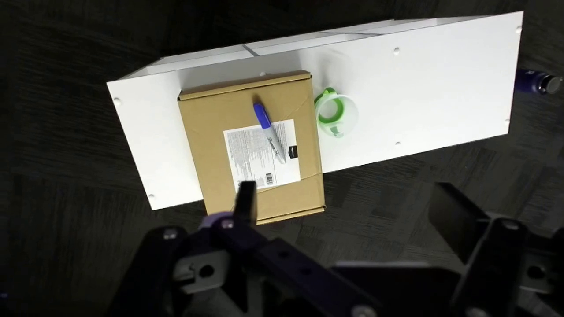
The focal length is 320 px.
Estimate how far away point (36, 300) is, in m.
1.508
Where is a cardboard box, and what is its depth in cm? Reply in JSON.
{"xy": [211, 132], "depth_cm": 61.7}
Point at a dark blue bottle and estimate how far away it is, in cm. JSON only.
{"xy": [536, 82], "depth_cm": 124.9}
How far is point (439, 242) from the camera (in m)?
1.749
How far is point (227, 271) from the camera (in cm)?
11.6
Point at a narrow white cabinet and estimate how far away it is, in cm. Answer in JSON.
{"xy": [440, 84], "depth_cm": 75.3}
